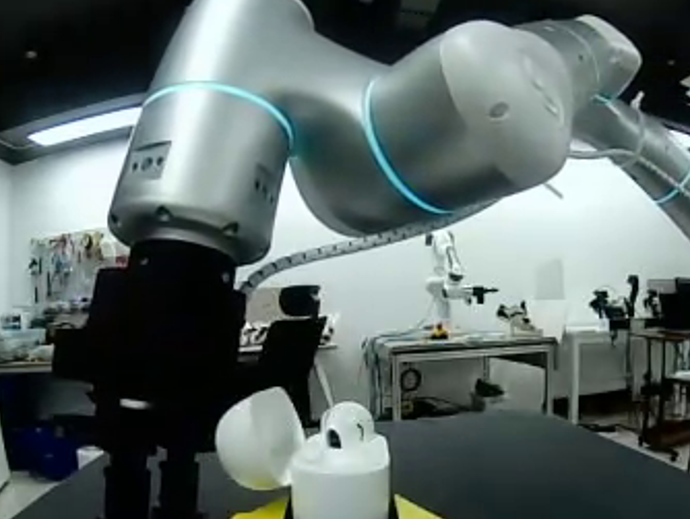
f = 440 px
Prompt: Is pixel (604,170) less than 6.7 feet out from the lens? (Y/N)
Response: N

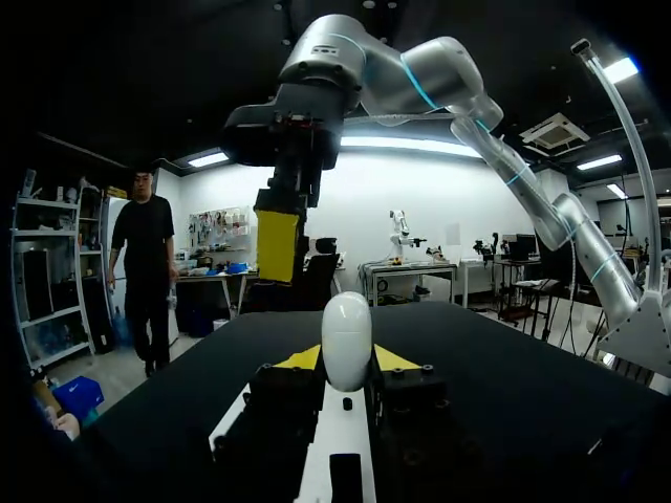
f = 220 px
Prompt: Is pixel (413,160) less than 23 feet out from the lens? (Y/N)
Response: Y

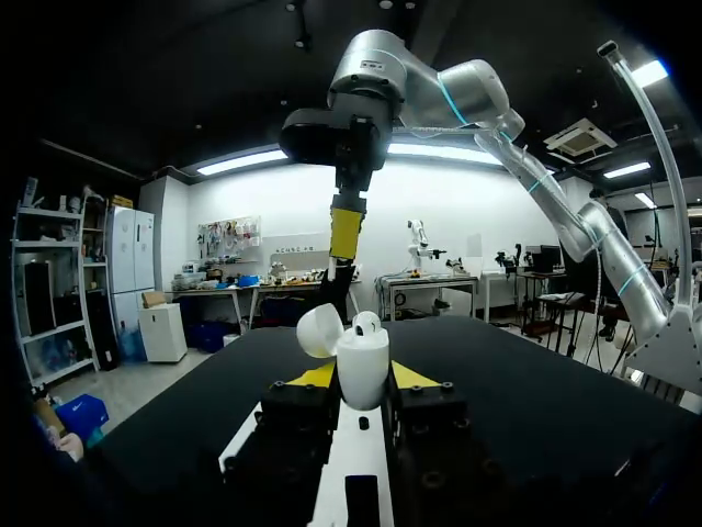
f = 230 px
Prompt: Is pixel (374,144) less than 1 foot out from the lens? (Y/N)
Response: Y

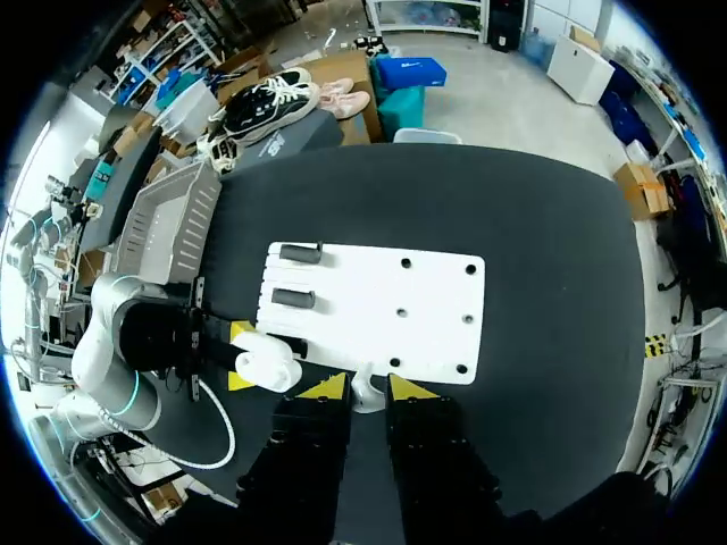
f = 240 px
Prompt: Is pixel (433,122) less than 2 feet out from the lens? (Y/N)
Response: N

